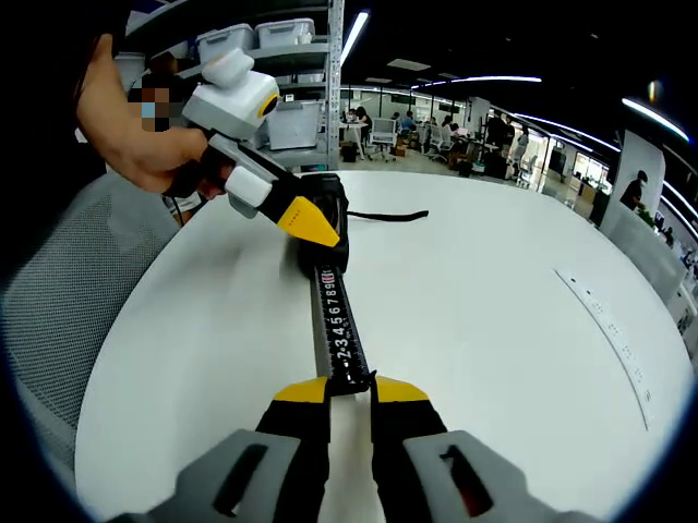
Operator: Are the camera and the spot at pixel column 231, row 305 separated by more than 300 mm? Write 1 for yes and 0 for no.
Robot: 0
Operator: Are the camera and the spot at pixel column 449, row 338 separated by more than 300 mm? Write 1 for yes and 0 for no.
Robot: 0
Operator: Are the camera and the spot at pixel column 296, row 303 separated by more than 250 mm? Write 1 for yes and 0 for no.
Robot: 0
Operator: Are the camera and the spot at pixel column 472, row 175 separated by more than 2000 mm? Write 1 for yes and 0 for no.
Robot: 1
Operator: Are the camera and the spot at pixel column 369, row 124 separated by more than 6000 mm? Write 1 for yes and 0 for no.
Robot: 0
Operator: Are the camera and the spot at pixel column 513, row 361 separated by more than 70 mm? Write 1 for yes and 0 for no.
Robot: 1
